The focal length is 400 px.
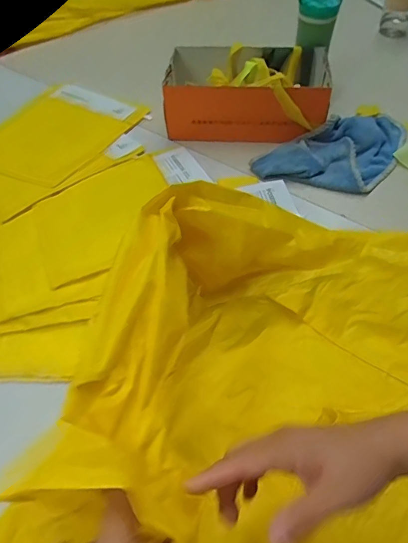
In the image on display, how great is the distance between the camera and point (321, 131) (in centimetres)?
72.0

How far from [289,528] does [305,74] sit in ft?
2.594

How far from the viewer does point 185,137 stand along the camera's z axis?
0.786 metres

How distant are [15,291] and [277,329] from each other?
38.0 cm

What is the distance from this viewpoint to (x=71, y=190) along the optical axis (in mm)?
698

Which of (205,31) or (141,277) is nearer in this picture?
(141,277)

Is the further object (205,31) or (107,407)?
(205,31)

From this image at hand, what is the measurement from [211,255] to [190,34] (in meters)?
0.893

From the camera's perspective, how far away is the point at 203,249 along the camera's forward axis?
19.57 inches

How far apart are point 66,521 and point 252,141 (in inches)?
27.55

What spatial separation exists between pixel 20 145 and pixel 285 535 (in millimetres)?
805

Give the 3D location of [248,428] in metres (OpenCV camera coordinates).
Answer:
(0.051, 0.182, 0.462)

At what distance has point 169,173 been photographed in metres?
0.713

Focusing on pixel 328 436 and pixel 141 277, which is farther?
pixel 141 277

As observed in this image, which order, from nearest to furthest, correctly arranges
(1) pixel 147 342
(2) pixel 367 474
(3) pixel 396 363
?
(2) pixel 367 474 → (1) pixel 147 342 → (3) pixel 396 363

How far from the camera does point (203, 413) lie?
0.463 meters

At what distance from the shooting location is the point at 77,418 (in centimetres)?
28.8

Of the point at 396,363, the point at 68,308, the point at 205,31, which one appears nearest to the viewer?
the point at 396,363

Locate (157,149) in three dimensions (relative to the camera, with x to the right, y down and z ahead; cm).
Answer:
(-9.2, -24.2, 78.7)

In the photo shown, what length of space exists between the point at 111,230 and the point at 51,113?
37.5cm

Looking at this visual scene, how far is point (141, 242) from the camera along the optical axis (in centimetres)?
37.0

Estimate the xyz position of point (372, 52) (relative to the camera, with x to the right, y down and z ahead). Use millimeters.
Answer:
(474, -616, 1116)

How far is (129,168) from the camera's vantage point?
727 mm
